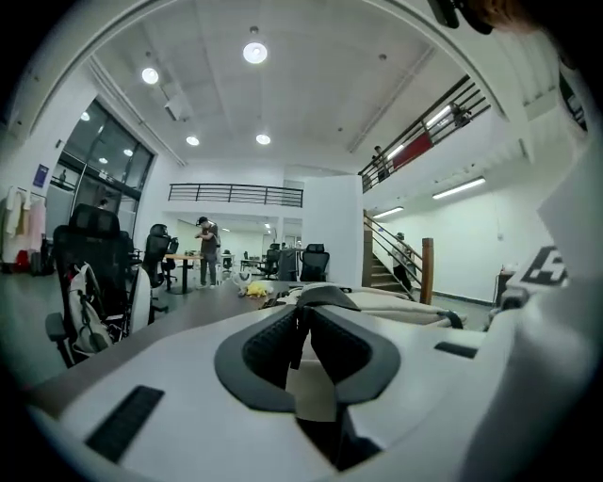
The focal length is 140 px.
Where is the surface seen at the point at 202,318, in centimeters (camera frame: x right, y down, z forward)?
(-32.0, 26.6, 36.1)

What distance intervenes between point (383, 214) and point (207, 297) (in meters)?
5.274

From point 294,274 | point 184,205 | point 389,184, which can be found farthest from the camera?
point 184,205

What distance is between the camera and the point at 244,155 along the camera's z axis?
224.35 inches

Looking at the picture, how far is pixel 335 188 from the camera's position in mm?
2331

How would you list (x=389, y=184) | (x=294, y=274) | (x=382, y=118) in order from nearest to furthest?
(x=294, y=274) < (x=389, y=184) < (x=382, y=118)

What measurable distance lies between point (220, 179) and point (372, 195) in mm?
5845

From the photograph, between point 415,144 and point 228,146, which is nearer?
point 415,144

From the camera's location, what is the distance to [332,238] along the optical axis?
2.380m

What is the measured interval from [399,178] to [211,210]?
20.670ft

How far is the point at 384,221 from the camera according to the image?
4782 millimetres

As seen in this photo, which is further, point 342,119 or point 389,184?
point 342,119

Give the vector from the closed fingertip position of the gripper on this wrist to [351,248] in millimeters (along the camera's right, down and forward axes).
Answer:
(641, 106, 1673)

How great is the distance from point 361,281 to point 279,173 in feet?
18.382

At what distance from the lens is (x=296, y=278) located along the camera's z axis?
2.614m

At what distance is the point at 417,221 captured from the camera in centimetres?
341.4

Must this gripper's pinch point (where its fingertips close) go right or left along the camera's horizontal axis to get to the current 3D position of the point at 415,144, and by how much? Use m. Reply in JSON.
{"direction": "right", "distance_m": 2.910}

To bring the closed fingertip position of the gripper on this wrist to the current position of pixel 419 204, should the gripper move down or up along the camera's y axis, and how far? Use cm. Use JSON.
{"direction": "up", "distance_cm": 95.3}

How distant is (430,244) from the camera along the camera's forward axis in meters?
1.837

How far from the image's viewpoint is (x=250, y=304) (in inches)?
21.46

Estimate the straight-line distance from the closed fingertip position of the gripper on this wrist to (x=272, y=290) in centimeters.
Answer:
72.3

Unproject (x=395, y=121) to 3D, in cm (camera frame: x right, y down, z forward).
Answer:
(347.3, -425.7, 385.6)

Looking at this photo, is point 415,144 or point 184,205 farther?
point 184,205

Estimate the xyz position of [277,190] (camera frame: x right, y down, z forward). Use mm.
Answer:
(-1011, -1877, 5675)

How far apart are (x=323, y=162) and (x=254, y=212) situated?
12.221 feet

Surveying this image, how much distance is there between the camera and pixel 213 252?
2932 mm

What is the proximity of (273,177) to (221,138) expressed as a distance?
2.779 metres
